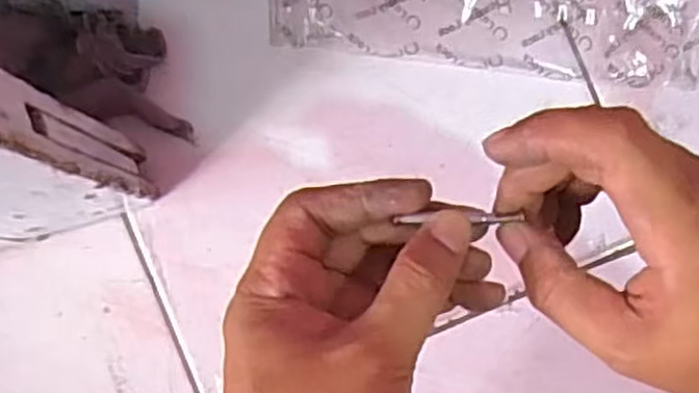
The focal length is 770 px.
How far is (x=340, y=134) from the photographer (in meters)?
0.488

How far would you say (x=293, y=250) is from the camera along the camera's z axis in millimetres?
273

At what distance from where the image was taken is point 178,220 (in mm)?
495

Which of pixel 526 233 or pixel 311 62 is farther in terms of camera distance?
pixel 311 62

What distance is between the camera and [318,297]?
0.275 metres

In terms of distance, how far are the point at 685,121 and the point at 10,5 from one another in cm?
40.3

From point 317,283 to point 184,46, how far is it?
0.277 m

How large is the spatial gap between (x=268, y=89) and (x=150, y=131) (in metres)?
0.075

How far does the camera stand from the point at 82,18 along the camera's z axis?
0.468 metres

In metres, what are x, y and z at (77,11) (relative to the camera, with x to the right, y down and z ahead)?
(-0.146, -0.100, 0.467)

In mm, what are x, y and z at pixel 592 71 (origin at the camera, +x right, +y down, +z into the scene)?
(156, -80, 483)

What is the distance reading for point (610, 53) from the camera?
479 mm

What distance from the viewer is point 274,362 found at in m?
0.250

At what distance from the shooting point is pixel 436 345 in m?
0.470

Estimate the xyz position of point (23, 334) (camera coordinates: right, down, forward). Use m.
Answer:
(-0.191, 0.084, 0.489)

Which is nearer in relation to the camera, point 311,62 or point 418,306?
point 418,306

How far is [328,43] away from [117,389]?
0.813ft

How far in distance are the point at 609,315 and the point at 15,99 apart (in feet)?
0.814

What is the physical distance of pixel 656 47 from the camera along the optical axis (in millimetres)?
467

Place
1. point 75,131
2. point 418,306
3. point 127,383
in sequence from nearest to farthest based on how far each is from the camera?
point 418,306
point 75,131
point 127,383

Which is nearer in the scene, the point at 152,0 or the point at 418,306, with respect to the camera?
the point at 418,306

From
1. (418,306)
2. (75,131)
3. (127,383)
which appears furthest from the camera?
(127,383)
